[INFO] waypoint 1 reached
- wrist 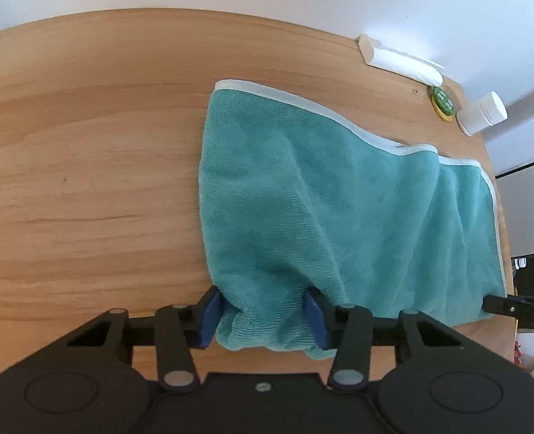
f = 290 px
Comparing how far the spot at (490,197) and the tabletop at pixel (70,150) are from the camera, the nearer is the tabletop at pixel (70,150).
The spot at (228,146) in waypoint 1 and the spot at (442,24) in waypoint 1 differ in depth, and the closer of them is the spot at (228,146) in waypoint 1.
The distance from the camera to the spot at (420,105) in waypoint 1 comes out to 27.6 cm.
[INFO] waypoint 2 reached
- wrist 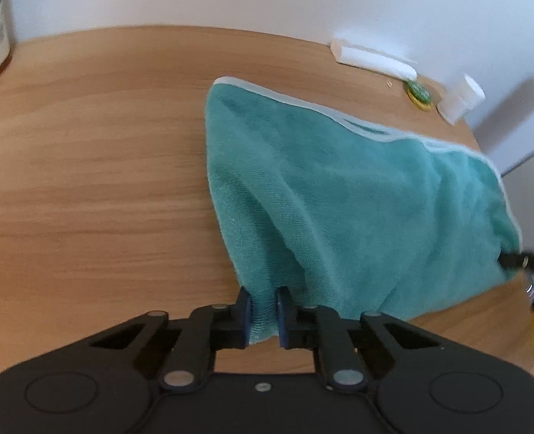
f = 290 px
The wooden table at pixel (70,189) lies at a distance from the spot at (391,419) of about 20.8 cm.
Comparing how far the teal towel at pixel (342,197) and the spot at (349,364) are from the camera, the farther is the teal towel at pixel (342,197).
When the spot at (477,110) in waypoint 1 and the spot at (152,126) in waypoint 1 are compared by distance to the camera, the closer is the spot at (152,126) in waypoint 1.
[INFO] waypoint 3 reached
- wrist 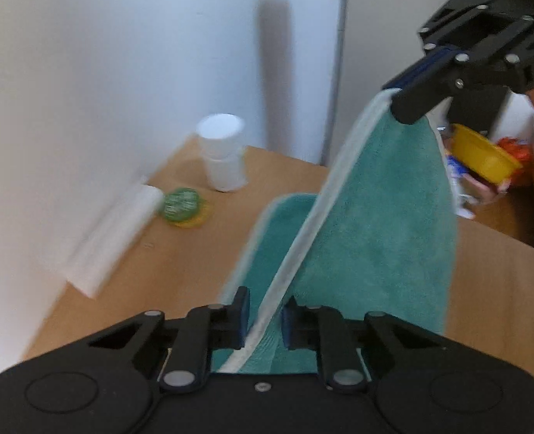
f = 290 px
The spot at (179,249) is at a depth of 23.7 cm.
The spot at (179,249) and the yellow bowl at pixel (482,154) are 110.1 cm apart.
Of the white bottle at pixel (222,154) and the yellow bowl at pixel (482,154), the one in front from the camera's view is the white bottle.
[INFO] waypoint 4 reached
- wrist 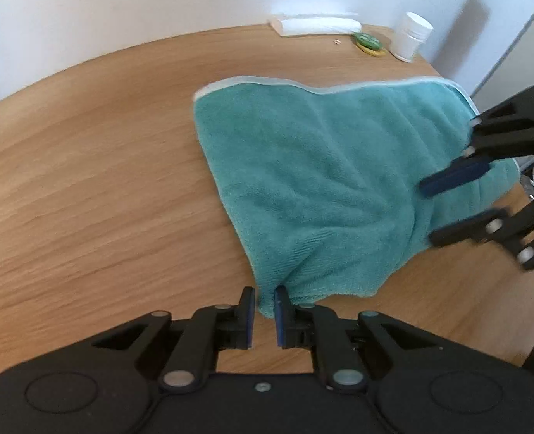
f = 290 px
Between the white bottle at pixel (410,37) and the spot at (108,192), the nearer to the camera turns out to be the spot at (108,192).
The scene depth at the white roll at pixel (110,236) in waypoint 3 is 22.8 cm.
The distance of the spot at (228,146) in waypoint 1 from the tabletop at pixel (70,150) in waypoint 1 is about 10.0 cm.
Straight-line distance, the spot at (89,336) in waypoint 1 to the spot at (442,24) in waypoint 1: 42.5 cm.
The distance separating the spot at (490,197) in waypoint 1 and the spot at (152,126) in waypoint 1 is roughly 35.2 cm.
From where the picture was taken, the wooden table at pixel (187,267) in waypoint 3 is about 22.8 cm away.
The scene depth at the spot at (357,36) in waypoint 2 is 29.9 cm.
